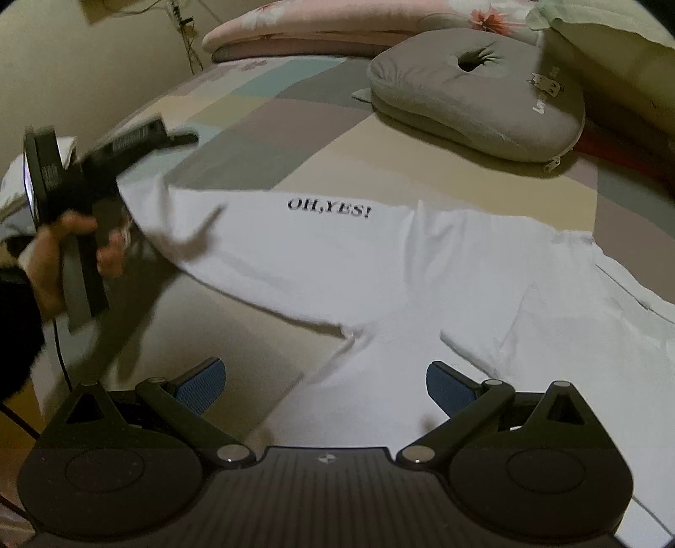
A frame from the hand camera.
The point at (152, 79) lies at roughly 114.2 centimeters from the camera.
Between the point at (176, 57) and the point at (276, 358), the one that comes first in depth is the point at (276, 358).
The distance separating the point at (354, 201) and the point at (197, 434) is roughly 29.0 centimeters.
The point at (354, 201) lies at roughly 31.9 centimeters from the camera.
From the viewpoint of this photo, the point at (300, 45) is 67.3 centimeters away.
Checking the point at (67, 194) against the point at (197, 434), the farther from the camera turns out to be the point at (67, 194).
